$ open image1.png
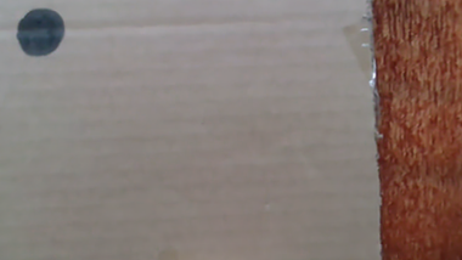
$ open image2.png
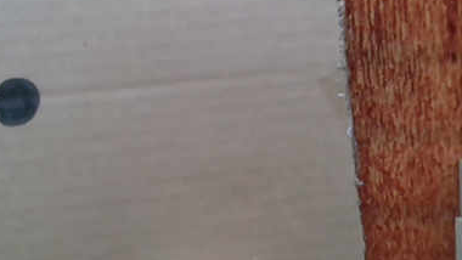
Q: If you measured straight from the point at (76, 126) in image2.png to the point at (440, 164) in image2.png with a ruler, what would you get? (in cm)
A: ~18 centimetres
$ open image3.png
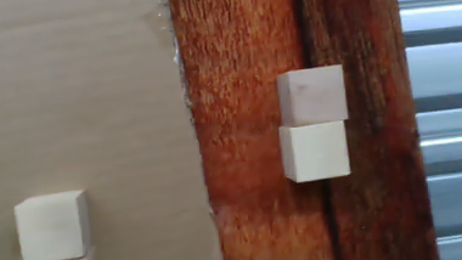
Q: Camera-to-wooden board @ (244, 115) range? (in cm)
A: ~32 centimetres
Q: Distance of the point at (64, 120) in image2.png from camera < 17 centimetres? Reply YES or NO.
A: NO
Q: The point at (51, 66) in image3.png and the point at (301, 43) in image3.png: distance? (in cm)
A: ~14 centimetres
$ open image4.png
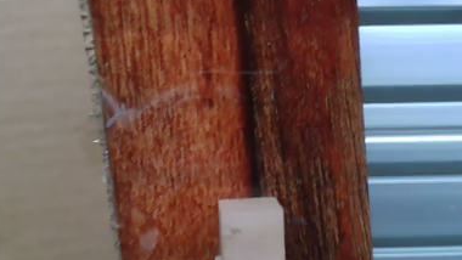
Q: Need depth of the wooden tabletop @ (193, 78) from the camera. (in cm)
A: ~28 centimetres
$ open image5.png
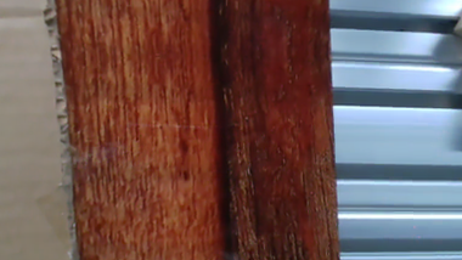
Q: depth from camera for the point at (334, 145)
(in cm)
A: ~29 centimetres
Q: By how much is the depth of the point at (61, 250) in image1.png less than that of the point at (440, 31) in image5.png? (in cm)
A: 4 centimetres
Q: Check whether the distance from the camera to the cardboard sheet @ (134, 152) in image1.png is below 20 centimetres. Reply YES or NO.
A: NO
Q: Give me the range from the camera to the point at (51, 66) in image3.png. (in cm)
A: ~30 centimetres
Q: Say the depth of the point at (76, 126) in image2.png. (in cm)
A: ~25 centimetres
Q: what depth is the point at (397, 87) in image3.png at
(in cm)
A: ~33 centimetres
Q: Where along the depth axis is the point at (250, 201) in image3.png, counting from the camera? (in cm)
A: ~32 centimetres
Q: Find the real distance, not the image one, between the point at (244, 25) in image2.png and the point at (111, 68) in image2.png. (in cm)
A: ~7 centimetres
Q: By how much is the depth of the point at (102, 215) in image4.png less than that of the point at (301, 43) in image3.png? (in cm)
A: 5 centimetres
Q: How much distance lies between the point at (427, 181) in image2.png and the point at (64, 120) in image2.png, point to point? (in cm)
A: ~18 centimetres
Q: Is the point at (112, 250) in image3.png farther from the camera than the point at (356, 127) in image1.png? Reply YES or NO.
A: YES
